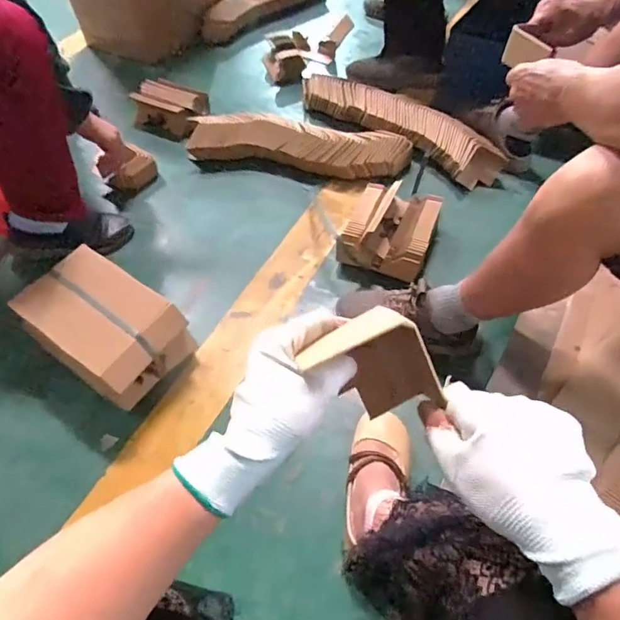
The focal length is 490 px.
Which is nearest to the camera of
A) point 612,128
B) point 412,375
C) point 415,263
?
point 412,375

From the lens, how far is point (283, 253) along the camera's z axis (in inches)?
41.31

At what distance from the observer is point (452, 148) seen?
1.152 m

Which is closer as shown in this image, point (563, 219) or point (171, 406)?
point (563, 219)

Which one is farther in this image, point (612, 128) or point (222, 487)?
point (612, 128)

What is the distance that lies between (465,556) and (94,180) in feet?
3.582

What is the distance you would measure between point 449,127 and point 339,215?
0.364 m

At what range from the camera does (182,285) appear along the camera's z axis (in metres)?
1.042

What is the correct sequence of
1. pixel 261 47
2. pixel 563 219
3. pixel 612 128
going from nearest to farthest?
pixel 612 128 < pixel 563 219 < pixel 261 47

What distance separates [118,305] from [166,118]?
73.3 cm

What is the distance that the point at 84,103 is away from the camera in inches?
37.76

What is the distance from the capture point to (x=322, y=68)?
4.899 feet

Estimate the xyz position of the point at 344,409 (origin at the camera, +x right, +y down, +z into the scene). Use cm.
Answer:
(5.7, 16.4, 81.0)

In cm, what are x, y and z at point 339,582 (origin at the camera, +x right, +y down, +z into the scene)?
(4.1, 37.9, 68.5)

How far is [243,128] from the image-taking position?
1.160 meters

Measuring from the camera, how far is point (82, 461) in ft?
2.635

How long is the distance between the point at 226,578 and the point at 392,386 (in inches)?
19.07

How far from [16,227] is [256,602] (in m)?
0.821

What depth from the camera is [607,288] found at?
0.776 metres

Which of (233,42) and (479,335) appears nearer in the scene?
(479,335)

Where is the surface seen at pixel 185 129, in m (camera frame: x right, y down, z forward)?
(-0.325, -0.471, 1.289)

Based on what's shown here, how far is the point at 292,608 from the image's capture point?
2.225ft

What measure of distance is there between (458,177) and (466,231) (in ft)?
0.452
